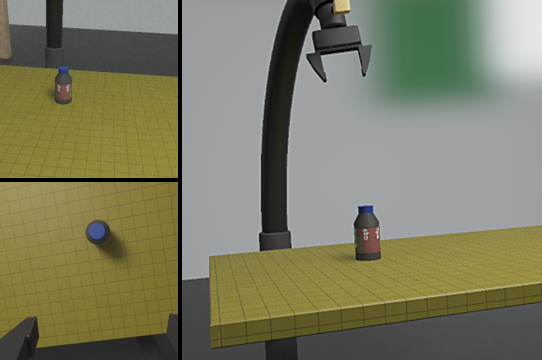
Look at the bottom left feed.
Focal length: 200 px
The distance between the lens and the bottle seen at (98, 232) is 380 millimetres.
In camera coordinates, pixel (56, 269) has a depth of 504 millimetres.
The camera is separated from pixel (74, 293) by 507 millimetres.
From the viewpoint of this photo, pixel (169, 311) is 490 millimetres away.
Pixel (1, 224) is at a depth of 504 millimetres.
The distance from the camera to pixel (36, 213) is 492 millimetres.
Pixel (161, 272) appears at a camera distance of 481 millimetres.
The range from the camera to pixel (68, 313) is 515 millimetres.
